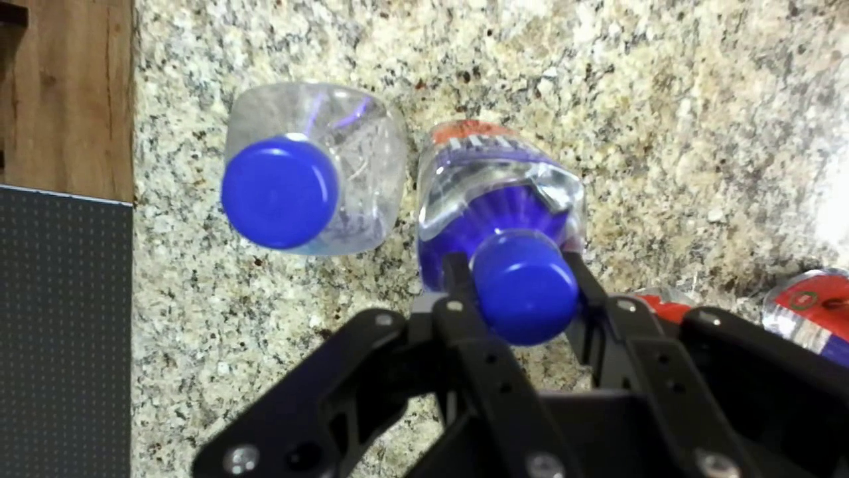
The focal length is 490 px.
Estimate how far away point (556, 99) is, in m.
0.300
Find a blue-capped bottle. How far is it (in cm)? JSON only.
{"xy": [498, 173], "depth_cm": 16.5}
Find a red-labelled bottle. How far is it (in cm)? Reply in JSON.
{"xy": [812, 306], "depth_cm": 29.9}
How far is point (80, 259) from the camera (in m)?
1.197
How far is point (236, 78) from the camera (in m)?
0.290
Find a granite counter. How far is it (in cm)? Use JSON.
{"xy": [677, 119], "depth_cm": 30.6}
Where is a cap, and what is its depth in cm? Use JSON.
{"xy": [526, 296], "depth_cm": 13.4}
